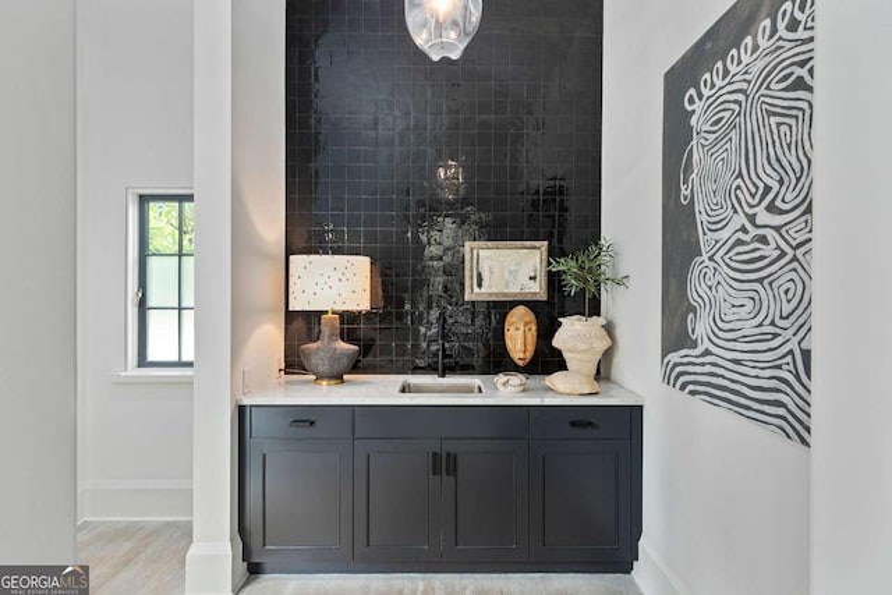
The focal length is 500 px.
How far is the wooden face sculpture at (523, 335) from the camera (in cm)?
301.6
